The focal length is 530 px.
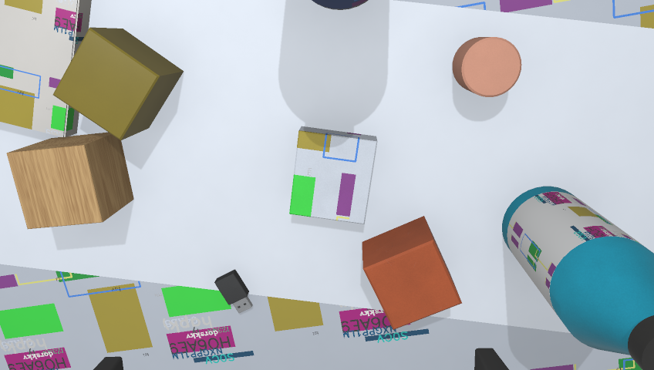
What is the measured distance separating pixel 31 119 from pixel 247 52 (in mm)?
168

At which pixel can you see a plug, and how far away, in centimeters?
(234, 290), 42.9 centimeters

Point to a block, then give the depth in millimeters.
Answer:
(409,274), 370 millimeters

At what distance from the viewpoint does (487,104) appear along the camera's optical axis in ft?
1.271

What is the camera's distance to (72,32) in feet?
1.216

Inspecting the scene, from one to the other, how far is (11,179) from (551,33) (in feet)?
1.400

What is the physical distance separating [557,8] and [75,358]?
483 mm

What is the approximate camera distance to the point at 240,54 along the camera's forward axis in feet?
1.269

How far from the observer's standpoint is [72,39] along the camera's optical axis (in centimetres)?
37.2

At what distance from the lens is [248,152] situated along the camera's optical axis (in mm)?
406

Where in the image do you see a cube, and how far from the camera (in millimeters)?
[71,179], 361 millimeters

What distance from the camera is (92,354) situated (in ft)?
1.522

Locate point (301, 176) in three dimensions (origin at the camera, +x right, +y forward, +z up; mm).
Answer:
(-18, 387, 6)

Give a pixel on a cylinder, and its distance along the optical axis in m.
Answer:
(487, 65), 0.344 m

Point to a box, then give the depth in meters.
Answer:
[332,174], 0.385 meters

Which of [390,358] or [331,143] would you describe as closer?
[331,143]

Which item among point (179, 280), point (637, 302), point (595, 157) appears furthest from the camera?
point (179, 280)

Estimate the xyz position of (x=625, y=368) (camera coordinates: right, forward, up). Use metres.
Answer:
(0.250, 0.441, -0.154)

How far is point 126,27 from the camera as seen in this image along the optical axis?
386 millimetres

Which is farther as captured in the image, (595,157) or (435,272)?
(595,157)

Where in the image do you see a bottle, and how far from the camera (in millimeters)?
(585,270), 285 millimeters

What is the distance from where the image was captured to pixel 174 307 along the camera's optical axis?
447 millimetres

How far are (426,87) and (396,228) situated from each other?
0.111 meters
